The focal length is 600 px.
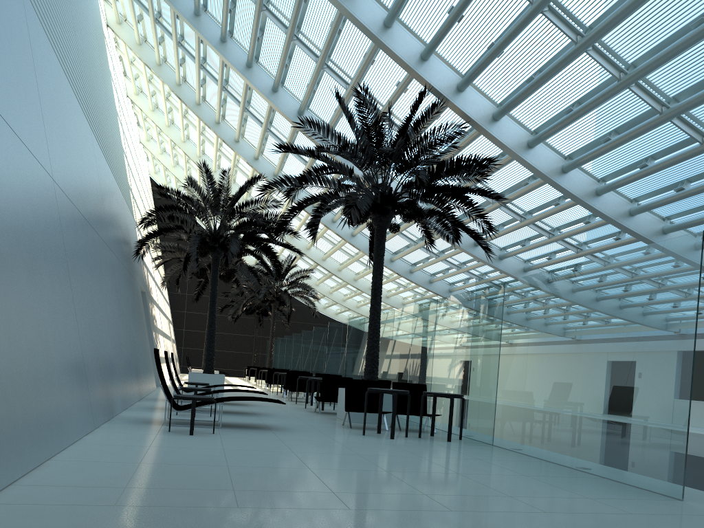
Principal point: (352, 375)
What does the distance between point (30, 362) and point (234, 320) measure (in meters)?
35.7

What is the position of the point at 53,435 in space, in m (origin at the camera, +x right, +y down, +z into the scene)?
(-2.90, 0.58, 5.82)

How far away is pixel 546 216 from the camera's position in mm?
15198

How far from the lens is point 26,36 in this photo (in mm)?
7452

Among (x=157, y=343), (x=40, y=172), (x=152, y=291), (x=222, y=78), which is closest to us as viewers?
(x=40, y=172)

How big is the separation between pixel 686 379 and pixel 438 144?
7.90 m

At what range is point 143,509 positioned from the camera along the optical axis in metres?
4.00

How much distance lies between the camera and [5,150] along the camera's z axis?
225 inches

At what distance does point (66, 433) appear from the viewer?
635 centimetres

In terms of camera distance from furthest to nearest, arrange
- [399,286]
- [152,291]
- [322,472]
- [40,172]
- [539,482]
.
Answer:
[399,286], [152,291], [40,172], [539,482], [322,472]

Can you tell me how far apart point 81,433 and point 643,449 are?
6351 millimetres

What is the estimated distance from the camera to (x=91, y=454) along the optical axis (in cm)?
598

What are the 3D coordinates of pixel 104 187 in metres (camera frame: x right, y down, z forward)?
(-5.50, -4.19, 13.34)

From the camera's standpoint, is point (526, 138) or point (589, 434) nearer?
point (589, 434)

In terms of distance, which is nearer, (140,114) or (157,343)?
(157,343)

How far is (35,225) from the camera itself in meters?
6.40

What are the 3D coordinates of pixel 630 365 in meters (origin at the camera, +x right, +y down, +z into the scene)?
(3.11, -0.11, 6.70)

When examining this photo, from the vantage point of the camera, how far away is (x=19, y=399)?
16.2ft

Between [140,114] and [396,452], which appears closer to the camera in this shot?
[396,452]

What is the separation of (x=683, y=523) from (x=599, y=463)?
7.49ft

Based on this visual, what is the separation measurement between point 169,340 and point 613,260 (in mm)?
28267

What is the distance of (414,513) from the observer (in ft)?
14.7

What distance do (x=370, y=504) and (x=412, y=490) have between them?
0.81m
